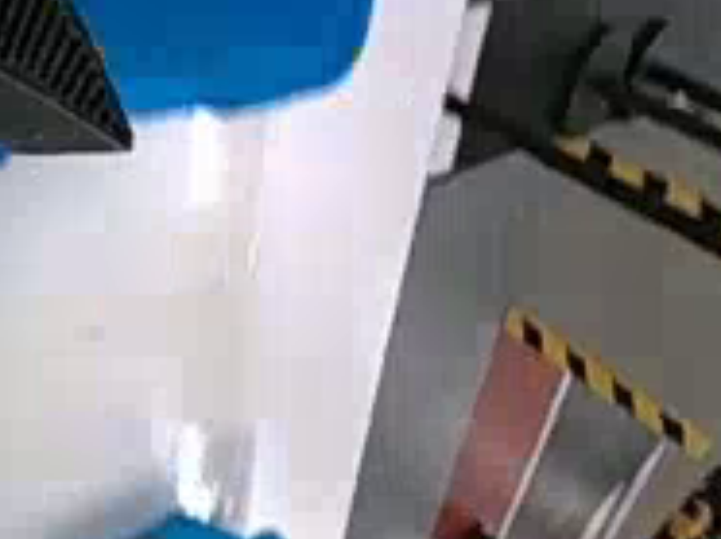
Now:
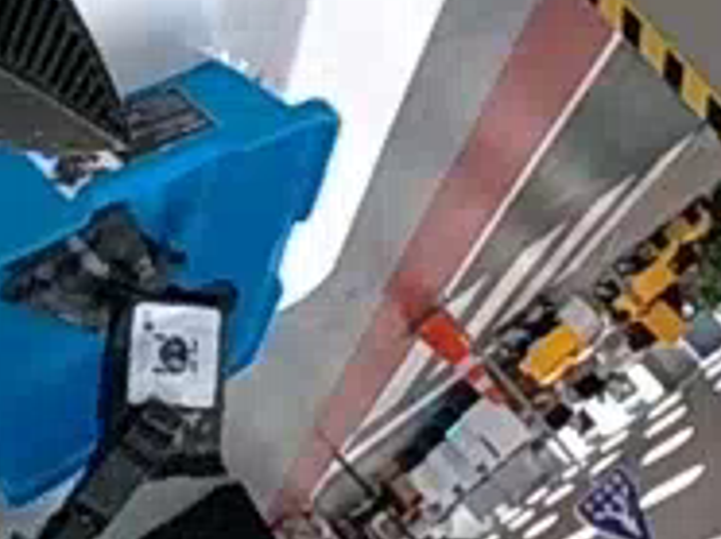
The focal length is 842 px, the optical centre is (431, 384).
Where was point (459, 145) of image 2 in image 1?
[443, 491]
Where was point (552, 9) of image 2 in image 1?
[505, 361]
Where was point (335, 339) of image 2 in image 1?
out of view
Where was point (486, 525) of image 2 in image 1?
out of view
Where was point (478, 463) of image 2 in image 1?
out of view
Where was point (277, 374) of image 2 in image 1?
out of view
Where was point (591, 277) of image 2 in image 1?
out of view
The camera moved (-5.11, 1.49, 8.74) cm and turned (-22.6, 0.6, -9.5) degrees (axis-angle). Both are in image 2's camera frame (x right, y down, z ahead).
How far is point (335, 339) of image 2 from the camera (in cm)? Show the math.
Match in image 1: out of view, so can't triangulate
Depth ≈ 429.9 cm
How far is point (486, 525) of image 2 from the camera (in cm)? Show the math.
Match in image 1: out of view, so can't triangulate
Depth ≈ 1014.3 cm
